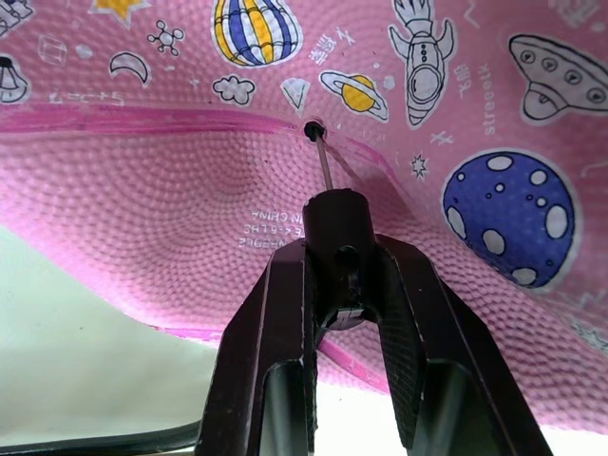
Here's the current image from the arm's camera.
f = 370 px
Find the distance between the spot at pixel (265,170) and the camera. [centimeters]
Roughly 11.6 cm.
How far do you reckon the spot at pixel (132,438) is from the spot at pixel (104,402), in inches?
Approximately 0.9 in.
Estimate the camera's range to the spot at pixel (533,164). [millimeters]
Close to 71 mm.
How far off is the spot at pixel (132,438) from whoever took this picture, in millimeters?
It's roughly 174 mm from the lens.
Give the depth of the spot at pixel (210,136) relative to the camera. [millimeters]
About 104 mm.
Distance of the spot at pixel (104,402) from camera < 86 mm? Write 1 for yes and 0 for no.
0
